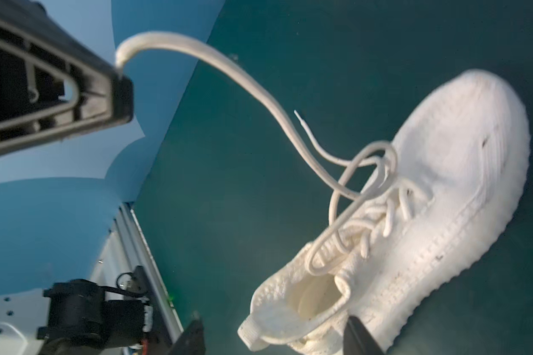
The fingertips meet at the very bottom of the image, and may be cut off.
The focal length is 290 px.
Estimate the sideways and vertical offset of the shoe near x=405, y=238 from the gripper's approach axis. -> right by 9.8 cm, then down by 4.2 cm
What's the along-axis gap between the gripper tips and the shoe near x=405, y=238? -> 9.6 cm
